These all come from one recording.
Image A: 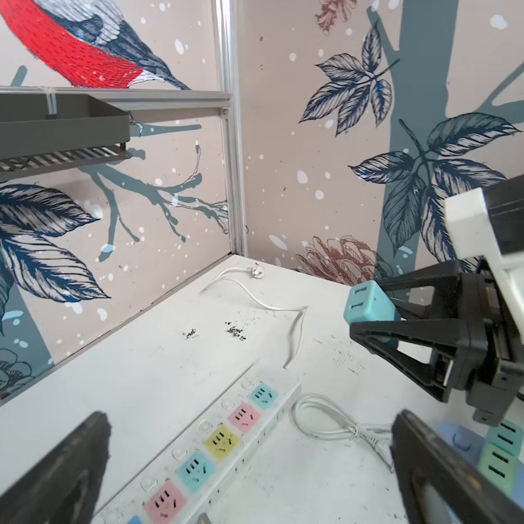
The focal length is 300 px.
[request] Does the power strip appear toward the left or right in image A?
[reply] left
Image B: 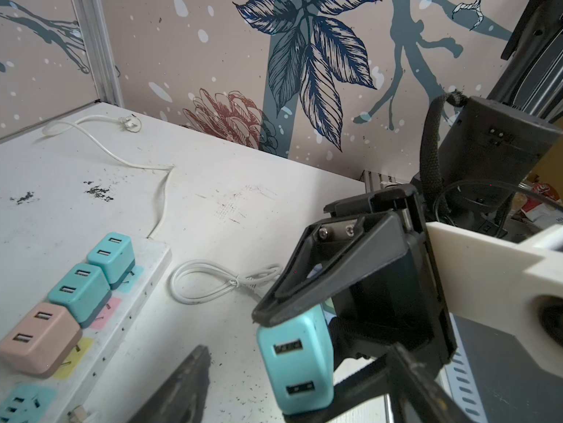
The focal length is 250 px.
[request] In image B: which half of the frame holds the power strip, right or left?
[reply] left
